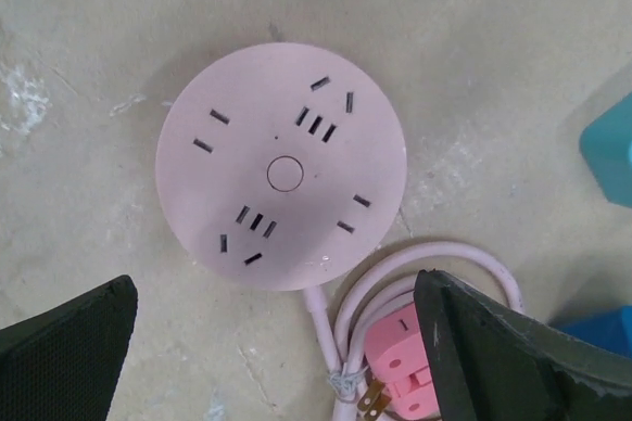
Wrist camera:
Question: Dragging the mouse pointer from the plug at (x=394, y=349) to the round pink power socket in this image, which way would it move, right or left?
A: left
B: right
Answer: A

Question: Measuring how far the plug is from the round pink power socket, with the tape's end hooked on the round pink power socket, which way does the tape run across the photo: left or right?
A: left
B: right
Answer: B

